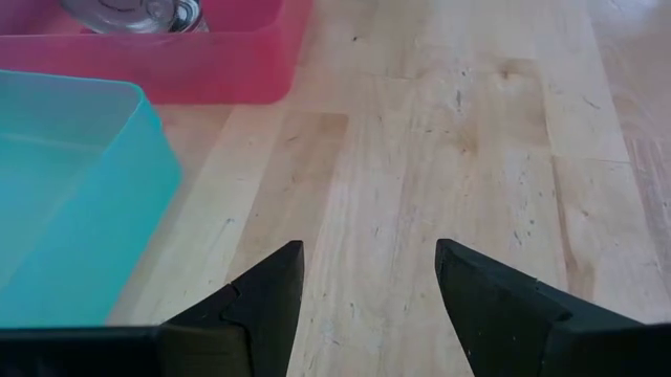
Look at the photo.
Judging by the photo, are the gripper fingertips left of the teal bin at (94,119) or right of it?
Right
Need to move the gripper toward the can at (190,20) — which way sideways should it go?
Left
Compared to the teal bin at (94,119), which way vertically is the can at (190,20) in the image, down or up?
Up
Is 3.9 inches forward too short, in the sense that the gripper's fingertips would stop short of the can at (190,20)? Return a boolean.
True
